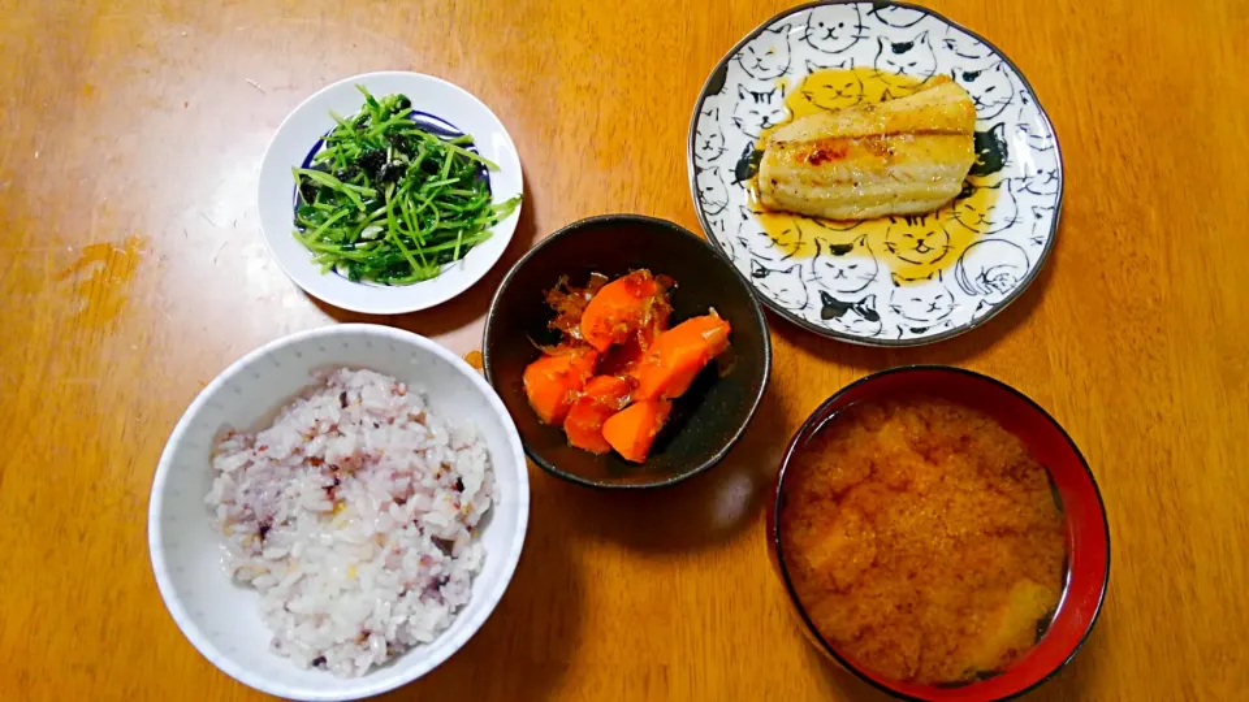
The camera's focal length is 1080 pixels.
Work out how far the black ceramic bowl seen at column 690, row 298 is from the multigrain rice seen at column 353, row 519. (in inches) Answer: About 5.7 inches, straight-line.
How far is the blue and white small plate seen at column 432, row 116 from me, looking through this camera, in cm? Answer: Its depth is about 43.9 centimetres.
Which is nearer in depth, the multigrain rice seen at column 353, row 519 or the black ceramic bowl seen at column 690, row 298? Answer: Should be the multigrain rice.
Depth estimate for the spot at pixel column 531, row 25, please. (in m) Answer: Around 0.450 metres.
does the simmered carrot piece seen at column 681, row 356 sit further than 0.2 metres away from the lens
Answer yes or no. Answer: yes
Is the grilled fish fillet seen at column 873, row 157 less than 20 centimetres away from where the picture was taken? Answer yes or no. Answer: no
